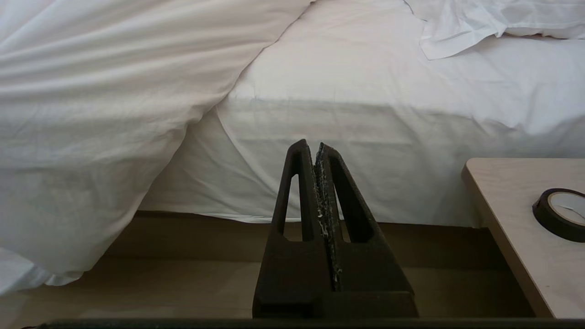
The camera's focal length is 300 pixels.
What distance is the spot at (x=260, y=209) from the camera at, in cm?
About 49.9 centimeters
Can you measure the spot at (x=94, y=92) to the spot at (x=506, y=60), in cm?
About 51.8 centimeters
What's the 3D distance the spot at (x=521, y=14) to the spot at (x=513, y=246), in cm?
About 34.1 centimeters
Is the spot at (x=219, y=94) further back in the scene than the spot at (x=94, y=92)? True or false?
True
how far is the spot at (x=183, y=293) from the spot at (x=260, y=209) in real life
[cm]
About 39.7 centimeters
Of the spot at (x=183, y=293) and the spot at (x=521, y=14), which lies nearer to the camera?
The spot at (x=521, y=14)
